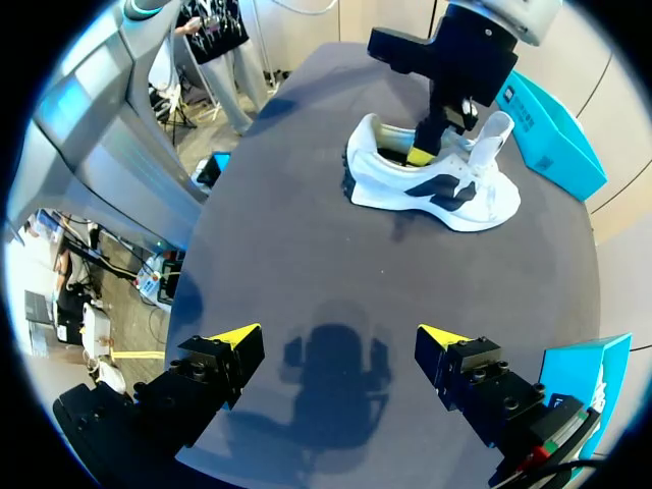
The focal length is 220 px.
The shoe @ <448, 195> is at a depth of 24.2cm.
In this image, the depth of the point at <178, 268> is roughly 73.4cm.
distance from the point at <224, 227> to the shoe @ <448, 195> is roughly 32.7cm
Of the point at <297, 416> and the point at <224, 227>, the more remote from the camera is the point at <224, 227>.
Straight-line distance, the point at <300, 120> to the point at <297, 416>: 50.6cm.
